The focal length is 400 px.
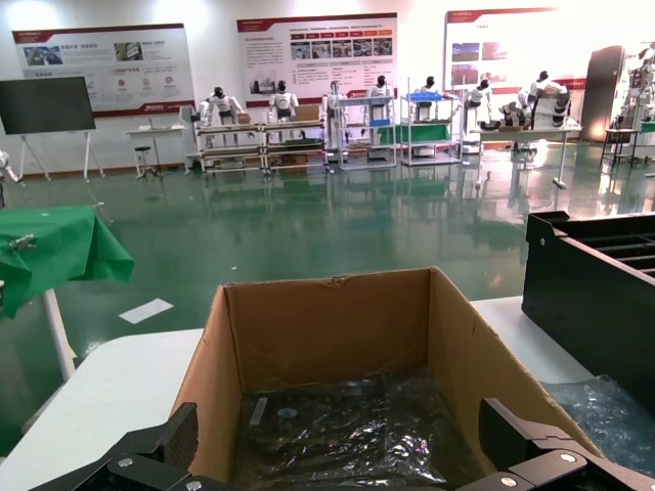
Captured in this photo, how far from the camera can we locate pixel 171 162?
279.69 inches

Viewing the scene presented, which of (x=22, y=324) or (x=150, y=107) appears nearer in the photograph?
(x=22, y=324)

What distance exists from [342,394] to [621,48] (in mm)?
7339

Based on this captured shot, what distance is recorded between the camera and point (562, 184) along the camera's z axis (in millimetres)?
4801

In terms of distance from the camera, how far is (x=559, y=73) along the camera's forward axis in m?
6.48

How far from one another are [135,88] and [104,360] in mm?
7407

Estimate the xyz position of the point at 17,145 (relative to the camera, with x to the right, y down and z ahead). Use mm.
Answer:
(-4780, -1525, 6186)

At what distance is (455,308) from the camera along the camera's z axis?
386mm

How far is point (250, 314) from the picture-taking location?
1.482ft

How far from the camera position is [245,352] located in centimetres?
46.8

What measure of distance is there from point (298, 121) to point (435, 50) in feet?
8.95

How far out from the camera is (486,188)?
5128 mm

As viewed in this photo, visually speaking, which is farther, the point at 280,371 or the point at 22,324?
the point at 22,324

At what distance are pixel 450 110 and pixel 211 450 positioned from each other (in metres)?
7.04

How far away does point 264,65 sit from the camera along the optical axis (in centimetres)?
704.4

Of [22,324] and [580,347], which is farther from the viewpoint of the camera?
[22,324]

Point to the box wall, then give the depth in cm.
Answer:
[328,317], 45.8 cm

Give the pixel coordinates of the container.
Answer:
(594, 297)

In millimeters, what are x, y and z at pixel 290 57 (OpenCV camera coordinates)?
(-608, -3271, 7038)
